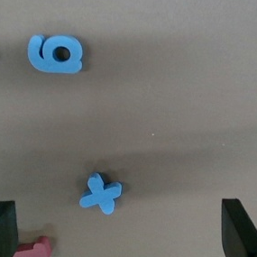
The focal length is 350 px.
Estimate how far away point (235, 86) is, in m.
0.230
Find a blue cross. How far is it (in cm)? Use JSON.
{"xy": [99, 194], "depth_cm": 23.8}
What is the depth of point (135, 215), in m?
0.249
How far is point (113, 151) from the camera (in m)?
0.238
